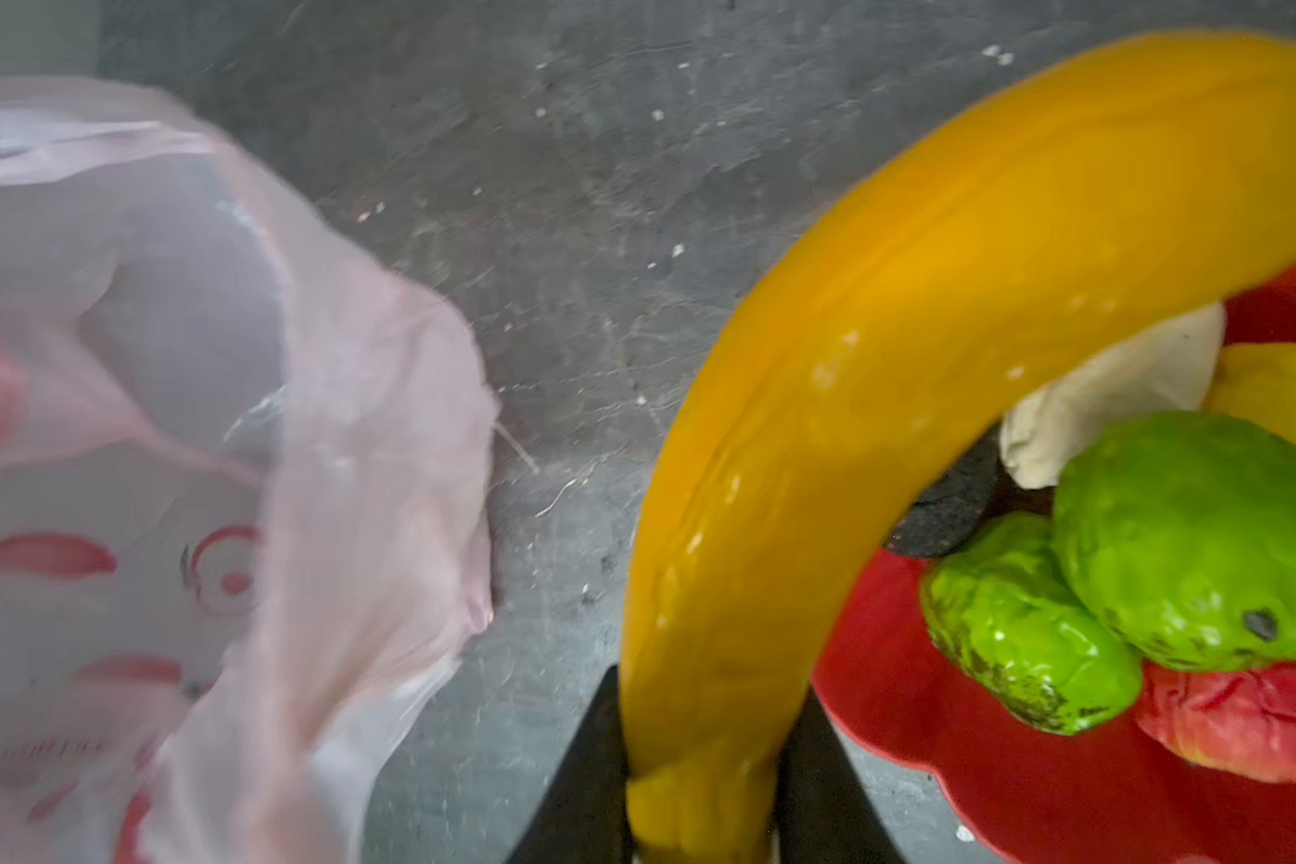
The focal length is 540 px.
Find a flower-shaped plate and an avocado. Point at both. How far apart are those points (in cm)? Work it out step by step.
Flower-shaped plate: at (1097, 801), depth ≈ 20.8 cm
Avocado: at (946, 513), depth ≈ 20.8 cm
Gap in the image plane ≈ 12.0 cm
Depth gap = 20.8 - 20.8 = 0.0 cm
Distance = √(gap in the image plane² + depth gap²) = √(12.0² + 0.0²) = 12.0 cm
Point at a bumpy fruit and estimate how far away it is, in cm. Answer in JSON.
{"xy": [1220, 536], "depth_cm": 13.1}
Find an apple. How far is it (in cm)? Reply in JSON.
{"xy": [1261, 728], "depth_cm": 16.9}
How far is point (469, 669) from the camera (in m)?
0.327
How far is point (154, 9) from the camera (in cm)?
38.8
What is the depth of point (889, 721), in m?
0.224
